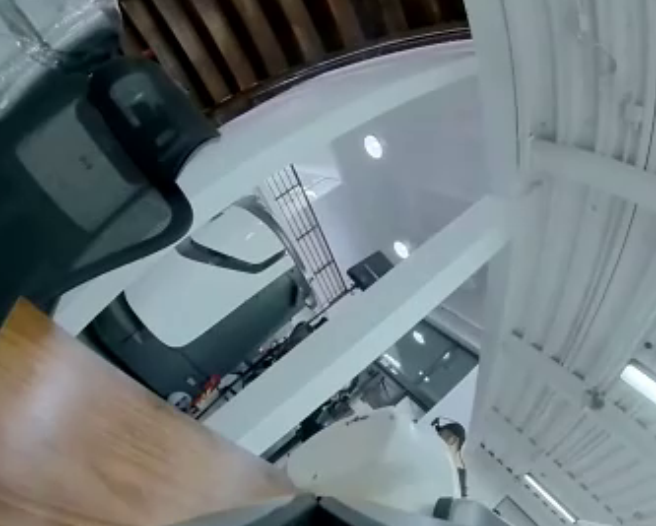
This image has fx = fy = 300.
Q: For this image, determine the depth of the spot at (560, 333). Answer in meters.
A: 2.11 meters.
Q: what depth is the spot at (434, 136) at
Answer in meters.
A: 4.07 meters.
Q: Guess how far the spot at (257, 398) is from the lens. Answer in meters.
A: 1.20 meters.
